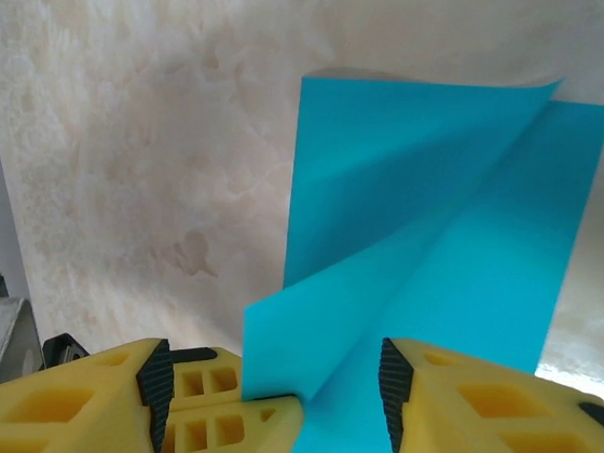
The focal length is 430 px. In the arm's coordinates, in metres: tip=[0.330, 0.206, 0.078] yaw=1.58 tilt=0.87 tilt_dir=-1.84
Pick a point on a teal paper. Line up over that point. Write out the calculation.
Teal paper: pixel (438, 196)
Spot straight below the gripper: (429, 277)
Gap right in the picture ~ 0.000 m
Gap up in the picture ~ 0.026 m
Picture right, in the arm's axes = (cos(yaw), sin(yaw)) = (cos(1.58), sin(1.58)) = (-0.009, 1.000)
Picture up, in the arm's axes = (-sin(yaw), cos(yaw)) = (-1.000, -0.009)
Move = gap right * picture right + gap up * picture up = 0.000 * (-0.009, 1.000) + 0.026 * (-1.000, -0.009) = (-0.026, 0.000) m
Goal = tip + move = (0.330, 0.206) + (-0.026, 0.000) = (0.304, 0.206) m
Distance to move = sqrt((-0.026)**2 + 0.000**2) = 0.026 m
Lined up before the move (within 0.02 m)? 0.026 >= 0.02, so no
